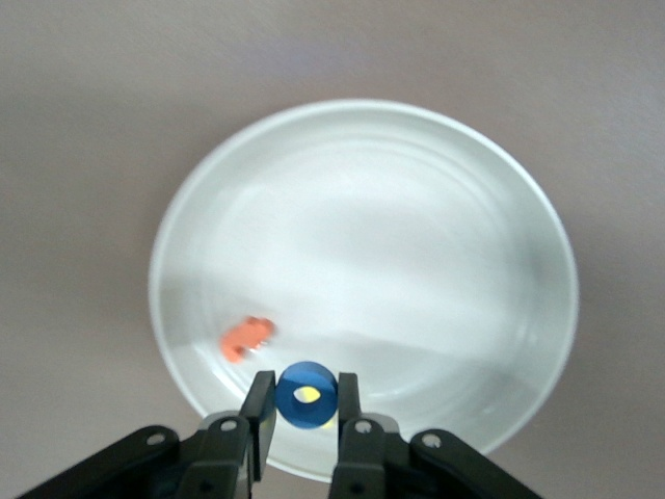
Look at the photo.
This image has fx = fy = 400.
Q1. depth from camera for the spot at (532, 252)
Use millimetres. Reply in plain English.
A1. It's roughly 183 mm from the lens.

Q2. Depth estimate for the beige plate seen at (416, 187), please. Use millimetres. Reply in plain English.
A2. It's about 188 mm away.

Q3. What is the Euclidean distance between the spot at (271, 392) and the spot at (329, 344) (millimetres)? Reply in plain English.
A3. approx 70 mm

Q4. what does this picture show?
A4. a black gripper is holding a blue ring over a round white dish that has a small orange piece in it, on a plain greyish-brown surface.

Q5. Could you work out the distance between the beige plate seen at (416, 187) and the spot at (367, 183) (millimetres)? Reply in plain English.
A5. About 23 mm apart.

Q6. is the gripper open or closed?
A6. closed on an object

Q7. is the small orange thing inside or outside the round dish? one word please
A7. inside

